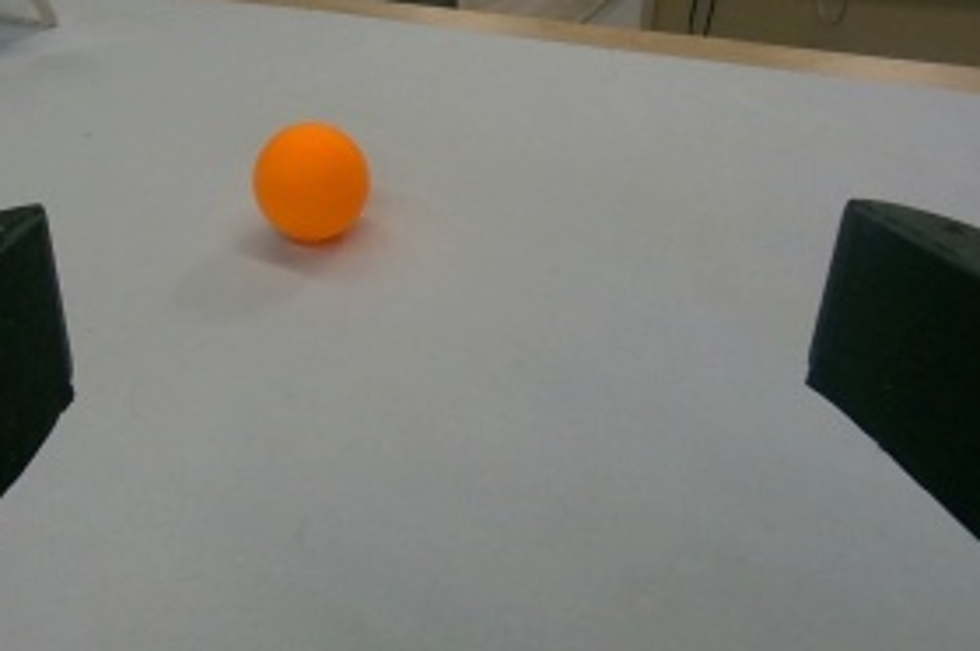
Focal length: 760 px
Operator: Measure the width of the small smooth orange ball at (309, 176) from the image. (Unit: millimetres) Number only.
Robot: 39
Operator: Distance of the small smooth orange ball at (309, 176) from the lens? (Unit: millimetres) Number only.
Robot: 250
